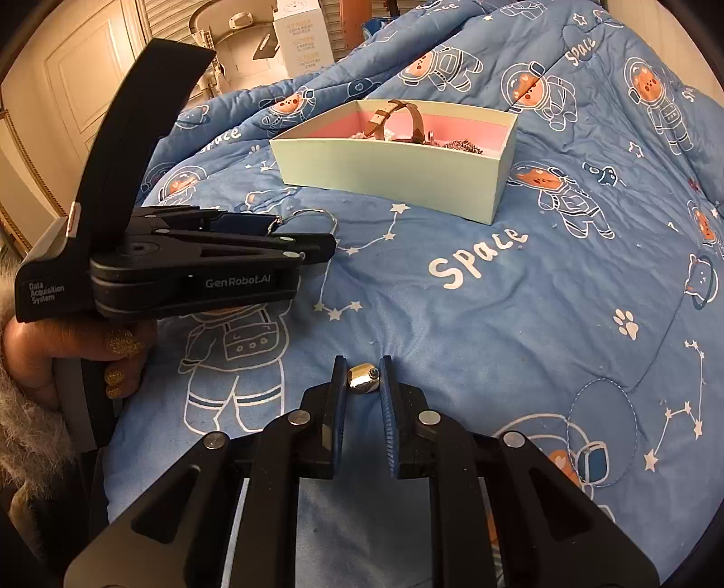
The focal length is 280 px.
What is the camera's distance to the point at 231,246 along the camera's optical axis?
0.105 meters

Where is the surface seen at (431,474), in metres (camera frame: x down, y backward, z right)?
(0.051, -0.064, 0.020)

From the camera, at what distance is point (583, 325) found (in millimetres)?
112

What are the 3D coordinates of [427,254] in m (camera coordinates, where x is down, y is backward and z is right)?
(-0.022, -0.158, 0.038)

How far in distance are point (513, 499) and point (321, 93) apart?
437mm

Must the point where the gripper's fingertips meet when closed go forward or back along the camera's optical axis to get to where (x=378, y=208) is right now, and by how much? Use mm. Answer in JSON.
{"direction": "forward", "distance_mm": 64}

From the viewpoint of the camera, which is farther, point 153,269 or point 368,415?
point 368,415

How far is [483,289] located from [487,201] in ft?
0.200

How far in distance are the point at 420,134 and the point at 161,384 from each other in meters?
0.310

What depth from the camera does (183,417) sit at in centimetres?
10.7

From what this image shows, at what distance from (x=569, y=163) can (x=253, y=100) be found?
1.409ft

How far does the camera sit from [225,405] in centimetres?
11.2

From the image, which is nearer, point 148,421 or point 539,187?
point 148,421

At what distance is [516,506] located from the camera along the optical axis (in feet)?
0.141

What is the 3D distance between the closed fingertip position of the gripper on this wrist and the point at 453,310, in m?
0.052

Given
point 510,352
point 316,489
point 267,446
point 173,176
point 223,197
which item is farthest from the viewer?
point 173,176

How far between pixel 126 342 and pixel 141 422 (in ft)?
0.159

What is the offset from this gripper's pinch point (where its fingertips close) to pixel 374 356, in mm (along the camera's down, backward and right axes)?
(-7, 6, 5)

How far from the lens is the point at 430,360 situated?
11.8cm

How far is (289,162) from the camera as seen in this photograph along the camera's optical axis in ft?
0.742

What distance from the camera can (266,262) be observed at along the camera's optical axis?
4.03 inches

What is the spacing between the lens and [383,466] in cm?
9.2

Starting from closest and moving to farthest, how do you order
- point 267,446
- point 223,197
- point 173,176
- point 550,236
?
point 267,446 < point 550,236 < point 223,197 < point 173,176

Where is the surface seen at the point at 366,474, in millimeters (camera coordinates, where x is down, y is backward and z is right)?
(70, -90, 2)

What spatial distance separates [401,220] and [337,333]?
0.300ft

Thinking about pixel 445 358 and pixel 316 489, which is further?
pixel 445 358

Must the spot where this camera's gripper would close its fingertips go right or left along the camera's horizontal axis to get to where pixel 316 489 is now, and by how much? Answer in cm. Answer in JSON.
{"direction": "left", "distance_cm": 1.8}
